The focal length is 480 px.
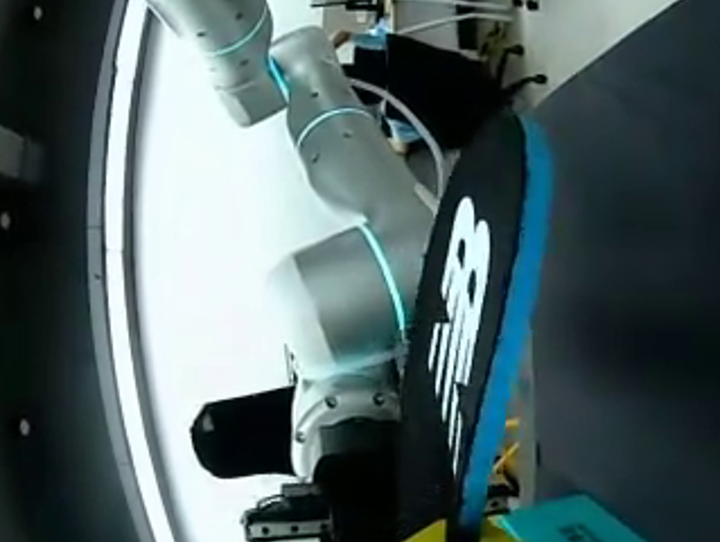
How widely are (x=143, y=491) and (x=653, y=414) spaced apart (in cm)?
312.5

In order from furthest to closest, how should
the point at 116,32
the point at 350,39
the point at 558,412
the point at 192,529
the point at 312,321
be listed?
the point at 192,529, the point at 116,32, the point at 350,39, the point at 558,412, the point at 312,321

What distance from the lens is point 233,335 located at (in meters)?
3.118

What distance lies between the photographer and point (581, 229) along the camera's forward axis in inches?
26.03

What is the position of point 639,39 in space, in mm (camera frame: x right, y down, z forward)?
(326, -309, 474)

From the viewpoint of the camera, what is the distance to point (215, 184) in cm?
312.5

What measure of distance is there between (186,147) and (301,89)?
292.5 centimetres

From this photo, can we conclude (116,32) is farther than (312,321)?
Yes

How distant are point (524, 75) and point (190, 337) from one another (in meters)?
2.675

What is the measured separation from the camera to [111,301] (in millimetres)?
2746

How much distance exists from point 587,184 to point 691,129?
0.232 m

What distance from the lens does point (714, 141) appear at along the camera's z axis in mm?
373

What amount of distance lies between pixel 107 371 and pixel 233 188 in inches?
56.46

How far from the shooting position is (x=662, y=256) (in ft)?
1.544

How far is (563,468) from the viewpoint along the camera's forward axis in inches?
28.71

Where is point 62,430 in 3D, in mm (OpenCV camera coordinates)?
(-2094, 944, 2660)

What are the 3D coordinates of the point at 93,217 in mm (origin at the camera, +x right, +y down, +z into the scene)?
(-1738, -394, 2734)

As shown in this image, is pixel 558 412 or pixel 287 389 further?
pixel 287 389

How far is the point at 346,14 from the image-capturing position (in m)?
3.073

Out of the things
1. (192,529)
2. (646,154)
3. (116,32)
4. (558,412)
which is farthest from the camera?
(192,529)

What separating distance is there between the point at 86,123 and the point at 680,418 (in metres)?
3.438

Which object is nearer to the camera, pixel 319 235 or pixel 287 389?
pixel 287 389

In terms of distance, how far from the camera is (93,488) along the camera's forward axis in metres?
2.677
